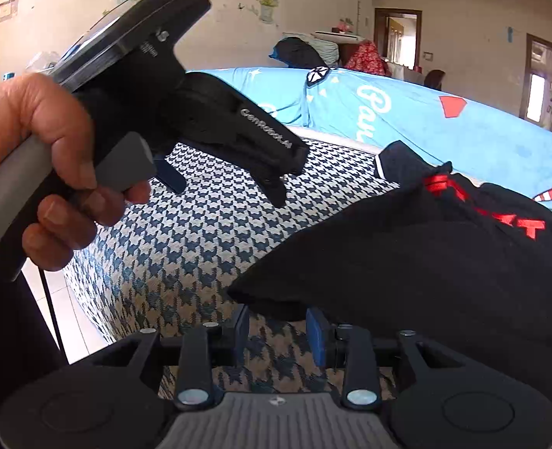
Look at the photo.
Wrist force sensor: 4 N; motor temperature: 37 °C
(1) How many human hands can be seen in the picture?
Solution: One hand
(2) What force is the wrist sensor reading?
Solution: The wrist force sensor reads 4 N.
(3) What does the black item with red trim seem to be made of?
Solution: Fabric
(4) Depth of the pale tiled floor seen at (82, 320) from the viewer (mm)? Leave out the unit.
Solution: 607
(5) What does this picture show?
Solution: A hand holds a black gripping device over a black garment with red trim on a houndstooth-patterned surface, with a light blue printed cloth behind it and a room with pale walls in the background.
